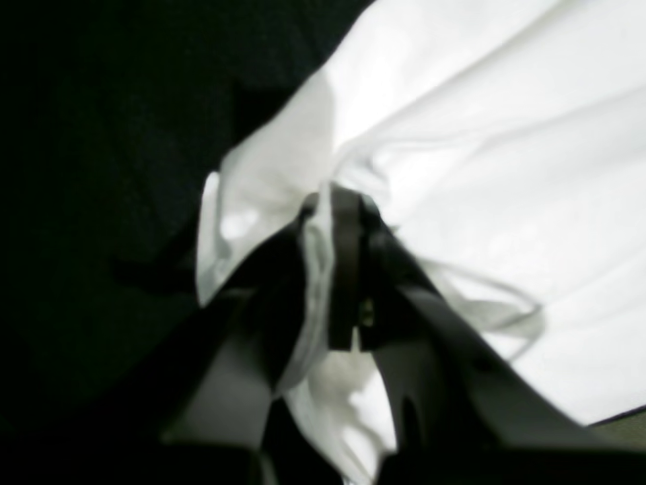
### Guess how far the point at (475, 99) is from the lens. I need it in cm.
12.4 cm.

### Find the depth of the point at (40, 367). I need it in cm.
21.5 cm.

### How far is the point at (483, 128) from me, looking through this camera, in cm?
12.6 cm.

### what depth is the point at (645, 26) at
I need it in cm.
11.4 cm.

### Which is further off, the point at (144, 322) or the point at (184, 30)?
The point at (144, 322).

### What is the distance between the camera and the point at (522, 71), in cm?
12.2 cm.

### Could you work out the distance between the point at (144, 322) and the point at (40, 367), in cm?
8.0 cm.

